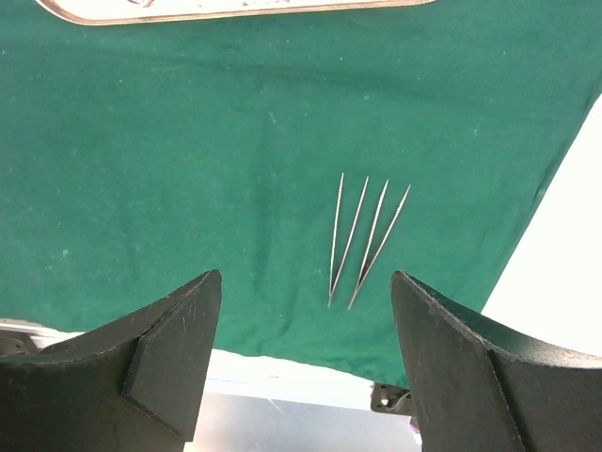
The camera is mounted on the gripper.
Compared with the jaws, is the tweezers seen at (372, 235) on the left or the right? Right
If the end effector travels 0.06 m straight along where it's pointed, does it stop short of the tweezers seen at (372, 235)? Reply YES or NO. YES
